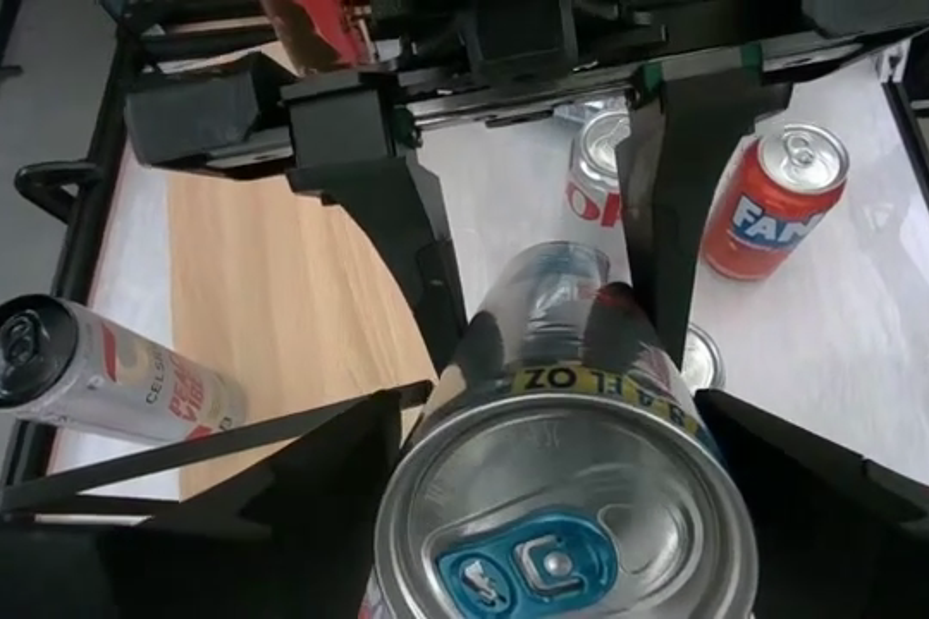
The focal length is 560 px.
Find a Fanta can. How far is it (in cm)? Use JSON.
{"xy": [776, 196], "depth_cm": 33.7}
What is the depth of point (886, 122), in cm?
48.2
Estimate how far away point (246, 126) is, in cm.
11.8
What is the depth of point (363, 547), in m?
0.084
